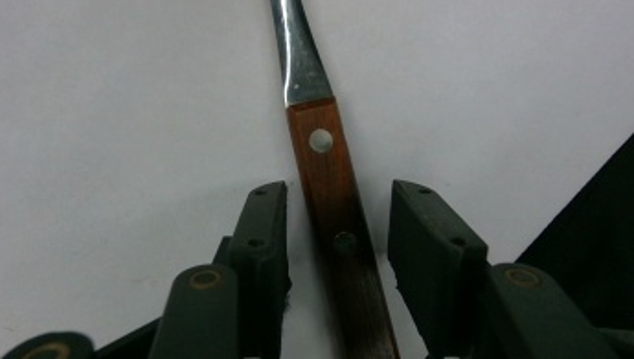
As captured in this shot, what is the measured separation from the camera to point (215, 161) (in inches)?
4.28

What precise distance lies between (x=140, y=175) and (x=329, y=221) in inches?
2.10

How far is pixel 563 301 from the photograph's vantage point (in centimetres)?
6.1

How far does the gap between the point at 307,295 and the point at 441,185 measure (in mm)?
49

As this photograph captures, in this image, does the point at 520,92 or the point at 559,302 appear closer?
the point at 559,302

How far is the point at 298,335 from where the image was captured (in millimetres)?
113

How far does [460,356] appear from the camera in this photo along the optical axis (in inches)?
2.93

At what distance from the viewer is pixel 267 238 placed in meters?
0.072

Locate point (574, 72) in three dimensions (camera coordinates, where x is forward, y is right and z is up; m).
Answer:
(0.115, 0.073, 0.030)

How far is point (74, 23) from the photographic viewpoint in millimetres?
104

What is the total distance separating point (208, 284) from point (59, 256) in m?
0.068

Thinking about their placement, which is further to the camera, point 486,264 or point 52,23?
point 52,23

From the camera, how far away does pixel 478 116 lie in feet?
0.373

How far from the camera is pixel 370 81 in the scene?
111mm

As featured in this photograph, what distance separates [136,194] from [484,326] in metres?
0.090

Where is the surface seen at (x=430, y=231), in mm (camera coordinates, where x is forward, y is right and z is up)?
(76, 21, -10)
